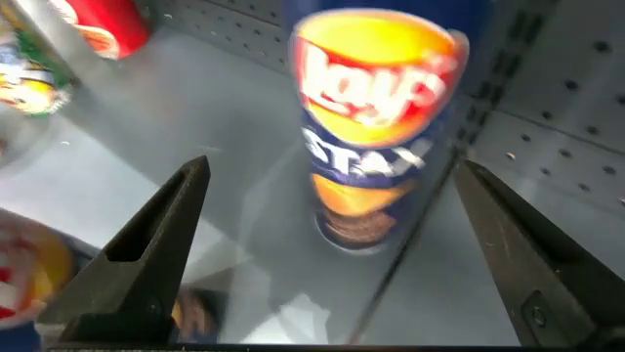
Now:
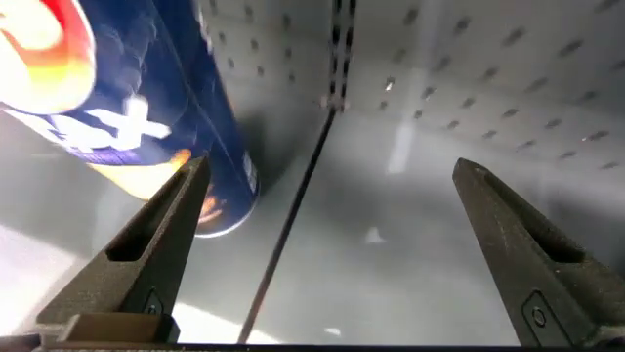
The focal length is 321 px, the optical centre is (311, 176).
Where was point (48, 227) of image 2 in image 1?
hidden
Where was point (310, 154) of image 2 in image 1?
[427, 190]
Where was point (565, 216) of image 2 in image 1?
out of view
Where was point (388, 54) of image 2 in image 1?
[532, 114]
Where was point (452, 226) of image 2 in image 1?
hidden
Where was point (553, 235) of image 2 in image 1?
on the gripper
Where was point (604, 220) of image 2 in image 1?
out of view
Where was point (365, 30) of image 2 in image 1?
[515, 92]
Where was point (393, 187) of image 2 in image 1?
hidden
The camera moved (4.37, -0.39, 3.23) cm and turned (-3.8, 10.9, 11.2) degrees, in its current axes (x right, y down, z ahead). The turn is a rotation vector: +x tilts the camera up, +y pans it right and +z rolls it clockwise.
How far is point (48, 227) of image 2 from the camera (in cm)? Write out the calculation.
In image 1: hidden, so can't triangulate
Depth by eye ≈ 23.8 cm
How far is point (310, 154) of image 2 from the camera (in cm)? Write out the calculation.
In image 1: (427, 190)
Lens distortion: small
Without the rotation = (427, 190) rotated by (3.8, -10.9, -11.2) degrees = (361, 153)
Parallax in x = 361 - 310 = 51 px
Pixels from centre = 361 - 311 = 50 px
Depth = (focal length * move right - pixels from centre * move ahead) / parallax = (321 * 4.37 - 50 * 3.23) / 51 = (1402.77 - 161.5) / 51 = 1241.27 / 51 = 24.3 cm
